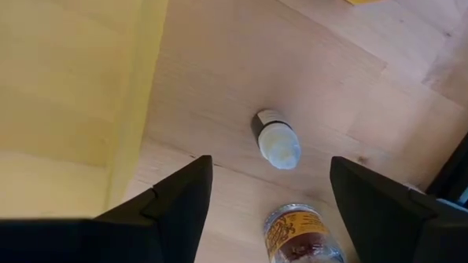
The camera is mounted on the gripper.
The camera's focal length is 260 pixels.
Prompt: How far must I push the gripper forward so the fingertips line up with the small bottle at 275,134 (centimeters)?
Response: 0.7

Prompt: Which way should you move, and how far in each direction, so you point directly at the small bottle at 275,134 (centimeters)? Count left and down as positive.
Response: 0.0, -1.3

